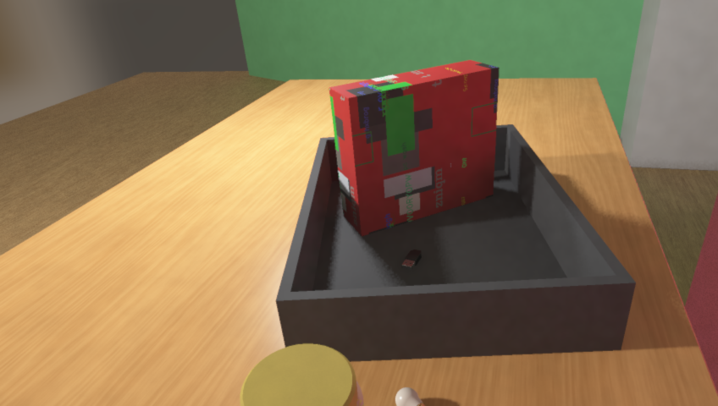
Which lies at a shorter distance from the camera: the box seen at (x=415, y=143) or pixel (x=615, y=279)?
pixel (x=615, y=279)
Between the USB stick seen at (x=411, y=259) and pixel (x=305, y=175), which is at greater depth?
pixel (x=305, y=175)
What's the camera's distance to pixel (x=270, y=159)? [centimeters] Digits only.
91.1
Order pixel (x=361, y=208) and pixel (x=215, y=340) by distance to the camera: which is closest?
pixel (x=215, y=340)
